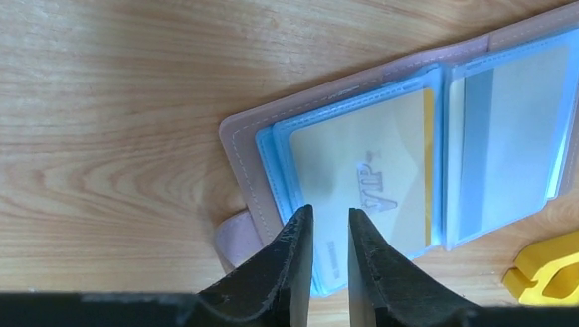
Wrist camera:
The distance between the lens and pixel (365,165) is 15.9 cm.
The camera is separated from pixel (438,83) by 15.0 cm.
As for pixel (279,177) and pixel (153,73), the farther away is pixel (279,177).
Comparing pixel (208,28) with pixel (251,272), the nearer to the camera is pixel (251,272).
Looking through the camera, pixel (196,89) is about 13.6 cm away.
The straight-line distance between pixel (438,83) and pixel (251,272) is 10.0 cm.
